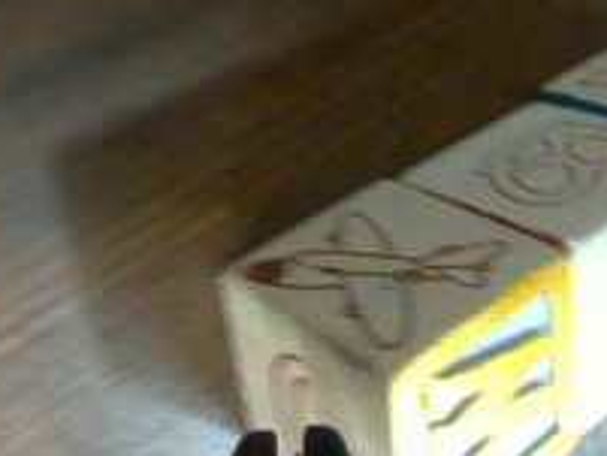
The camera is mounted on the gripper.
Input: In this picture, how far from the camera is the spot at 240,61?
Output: As far as I can tell, the spot at 240,61 is 11.6 centimeters from the camera.
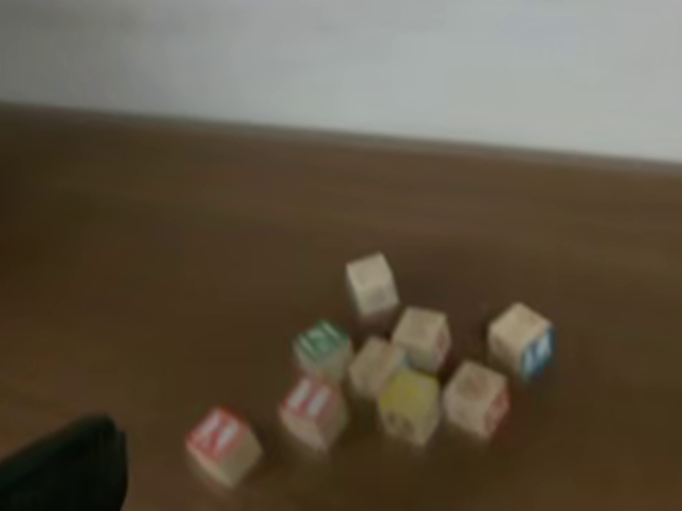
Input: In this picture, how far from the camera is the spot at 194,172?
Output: As far as I can tell, the spot at 194,172 is 75.0 centimeters from the camera.
